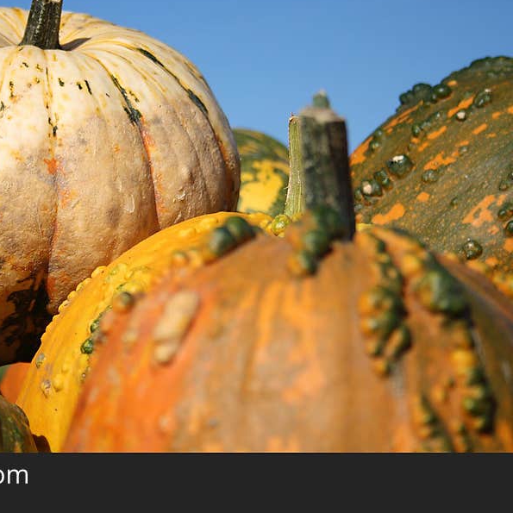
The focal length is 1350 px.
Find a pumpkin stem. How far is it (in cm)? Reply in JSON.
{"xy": [321, 163], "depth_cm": 33.6}
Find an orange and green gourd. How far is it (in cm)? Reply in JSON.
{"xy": [107, 297], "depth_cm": 44.0}
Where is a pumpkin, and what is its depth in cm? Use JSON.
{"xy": [9, 166], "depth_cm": 47.9}
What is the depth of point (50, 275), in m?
0.499
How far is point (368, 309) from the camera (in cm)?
31.5
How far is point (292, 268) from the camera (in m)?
0.324
